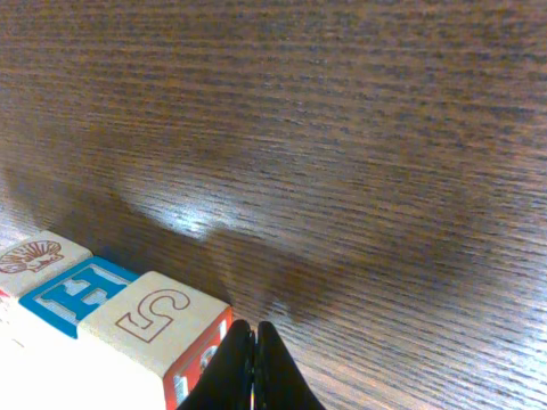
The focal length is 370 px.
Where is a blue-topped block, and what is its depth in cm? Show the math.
Position in the image: (67, 296)
Endpoints: (45, 320), (107, 261)
Apparent size = √((107 − 45)² + (320 − 261)²) = 86 px
Actual size ≈ 2.9 cm
Depth = focal length × actual size ÷ apparent size = 370 × 2.9 ÷ 86 = 12.5 cm
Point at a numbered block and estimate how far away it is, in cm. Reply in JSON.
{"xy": [152, 335], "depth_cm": 9.6}
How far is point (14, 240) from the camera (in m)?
0.17
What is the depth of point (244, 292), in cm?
10.3
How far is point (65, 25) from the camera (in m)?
0.10
